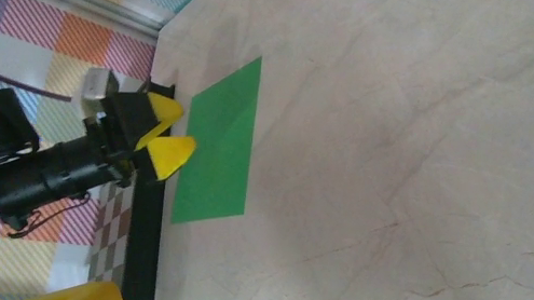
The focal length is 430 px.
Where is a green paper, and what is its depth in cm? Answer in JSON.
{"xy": [214, 179], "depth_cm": 51.9}
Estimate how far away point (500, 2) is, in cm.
27.7
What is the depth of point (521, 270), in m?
0.226
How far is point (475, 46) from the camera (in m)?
0.283
